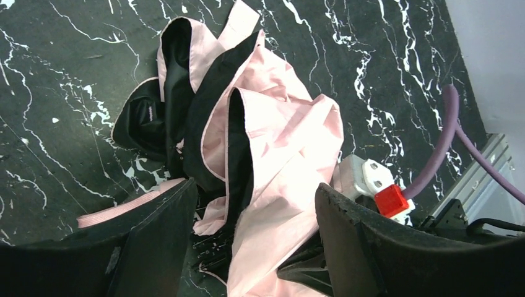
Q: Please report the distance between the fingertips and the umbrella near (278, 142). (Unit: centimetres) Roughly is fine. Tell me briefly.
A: The umbrella near (278, 142) is 4 centimeters away.
